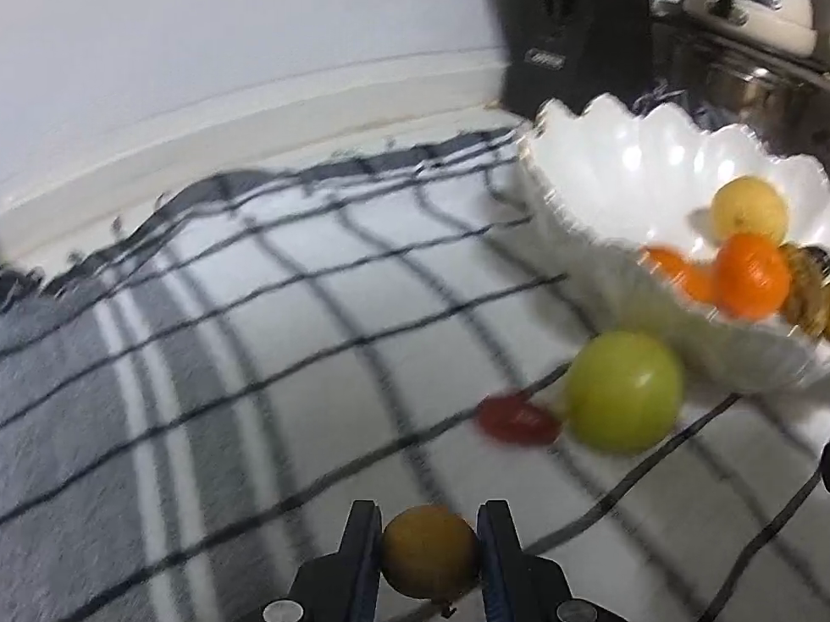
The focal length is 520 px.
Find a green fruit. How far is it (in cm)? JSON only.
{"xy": [625, 383], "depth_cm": 18.0}
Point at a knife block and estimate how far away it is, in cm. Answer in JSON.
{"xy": [596, 51], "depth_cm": 39.7}
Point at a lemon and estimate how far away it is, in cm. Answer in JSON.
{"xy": [747, 204], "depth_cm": 26.6}
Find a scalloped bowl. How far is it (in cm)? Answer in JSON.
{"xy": [615, 181], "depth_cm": 32.6}
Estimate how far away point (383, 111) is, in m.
0.437
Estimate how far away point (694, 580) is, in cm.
16.3
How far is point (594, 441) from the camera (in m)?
0.193
